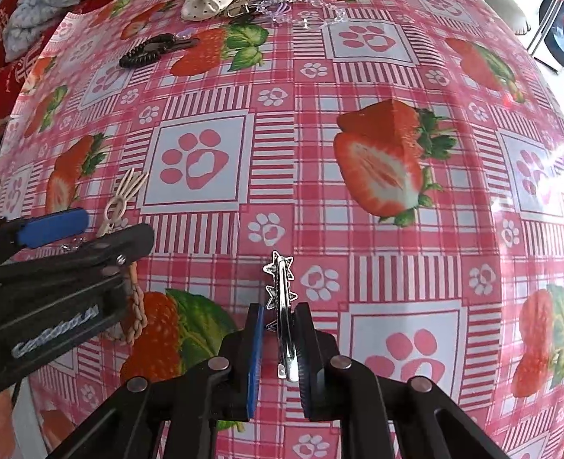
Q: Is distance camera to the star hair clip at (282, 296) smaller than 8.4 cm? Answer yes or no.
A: no
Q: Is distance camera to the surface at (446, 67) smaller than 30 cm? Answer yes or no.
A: yes
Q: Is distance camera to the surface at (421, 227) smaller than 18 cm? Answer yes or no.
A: yes
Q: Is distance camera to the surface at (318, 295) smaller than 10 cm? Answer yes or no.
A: no
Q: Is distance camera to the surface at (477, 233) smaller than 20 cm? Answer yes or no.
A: yes
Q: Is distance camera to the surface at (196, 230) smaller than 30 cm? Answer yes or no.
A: yes
